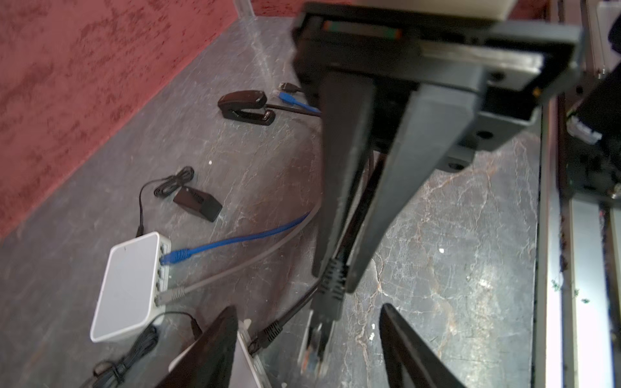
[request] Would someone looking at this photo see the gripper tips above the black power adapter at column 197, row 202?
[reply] No.
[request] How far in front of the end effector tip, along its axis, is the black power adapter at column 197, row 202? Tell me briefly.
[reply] 18.5 cm.
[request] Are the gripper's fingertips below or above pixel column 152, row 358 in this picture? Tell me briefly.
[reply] In the picture, the gripper's fingertips are above pixel column 152, row 358.
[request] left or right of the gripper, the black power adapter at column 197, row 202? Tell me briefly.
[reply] Left, that's it.
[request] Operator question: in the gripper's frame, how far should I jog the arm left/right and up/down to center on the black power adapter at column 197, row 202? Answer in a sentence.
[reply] It's 13.8 cm to the left and 4.9 cm down.
